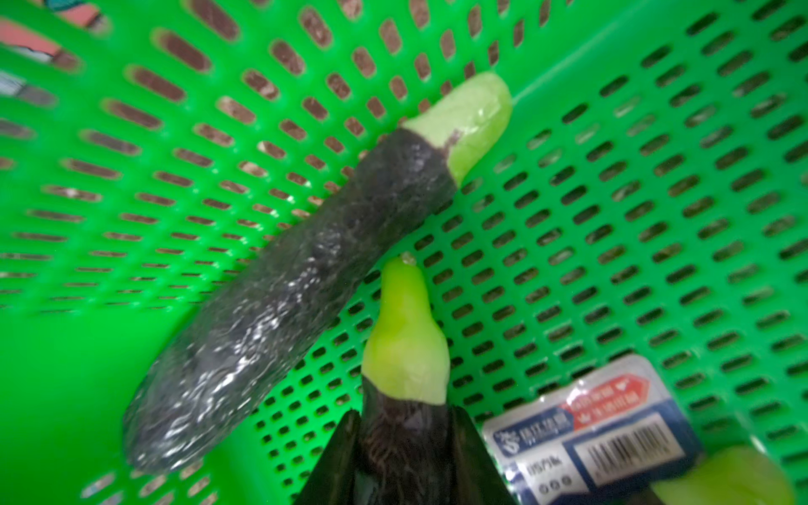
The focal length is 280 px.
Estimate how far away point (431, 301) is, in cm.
10.2
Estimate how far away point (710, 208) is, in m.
0.08
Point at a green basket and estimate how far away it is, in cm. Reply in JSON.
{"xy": [656, 130], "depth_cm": 8.2}
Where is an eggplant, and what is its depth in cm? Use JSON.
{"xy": [406, 371], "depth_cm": 7.3}
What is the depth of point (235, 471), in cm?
12.5
